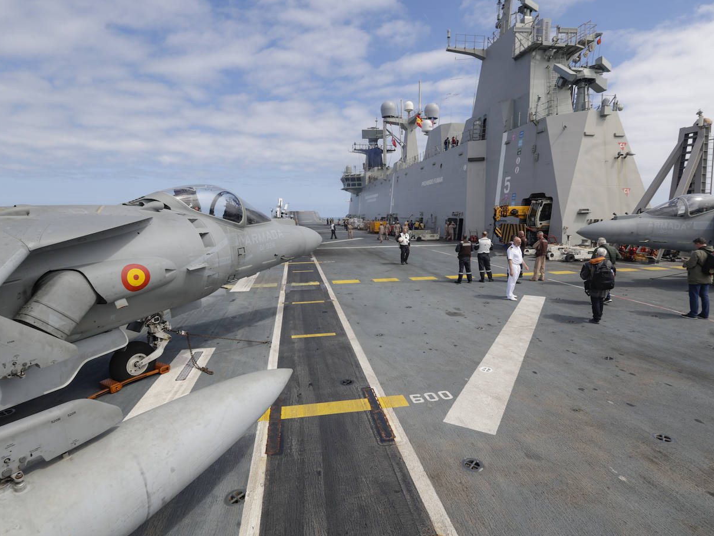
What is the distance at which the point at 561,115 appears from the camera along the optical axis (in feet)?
66.1

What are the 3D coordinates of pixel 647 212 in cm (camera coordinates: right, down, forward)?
(1053, -201, 1261)

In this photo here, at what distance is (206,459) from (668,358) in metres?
7.27

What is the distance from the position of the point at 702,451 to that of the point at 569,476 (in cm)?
162

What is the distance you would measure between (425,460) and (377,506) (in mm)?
769

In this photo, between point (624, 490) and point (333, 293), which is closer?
point (624, 490)

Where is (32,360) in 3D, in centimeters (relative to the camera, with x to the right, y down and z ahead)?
(-306, 87, 333)

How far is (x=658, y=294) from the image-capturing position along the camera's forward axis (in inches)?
414

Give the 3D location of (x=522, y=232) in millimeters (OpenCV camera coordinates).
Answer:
(10286, -2178, 21736)

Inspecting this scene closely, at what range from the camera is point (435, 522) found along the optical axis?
9.37 feet

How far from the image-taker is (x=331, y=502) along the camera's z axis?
122 inches

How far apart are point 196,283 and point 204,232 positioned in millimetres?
835

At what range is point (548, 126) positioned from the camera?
20.3 m

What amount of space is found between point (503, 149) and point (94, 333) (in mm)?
26178

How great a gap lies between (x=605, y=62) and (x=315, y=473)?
26.5 meters

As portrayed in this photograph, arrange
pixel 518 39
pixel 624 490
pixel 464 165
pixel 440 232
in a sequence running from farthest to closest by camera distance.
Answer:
1. pixel 440 232
2. pixel 464 165
3. pixel 518 39
4. pixel 624 490

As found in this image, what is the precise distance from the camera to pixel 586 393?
4.88m

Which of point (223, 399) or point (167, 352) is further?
point (167, 352)

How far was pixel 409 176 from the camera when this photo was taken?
40.4m

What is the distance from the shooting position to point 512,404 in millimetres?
4626

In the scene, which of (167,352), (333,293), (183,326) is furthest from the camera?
(333,293)

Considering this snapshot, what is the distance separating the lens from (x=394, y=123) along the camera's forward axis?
51682 mm

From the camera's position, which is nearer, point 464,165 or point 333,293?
point 333,293
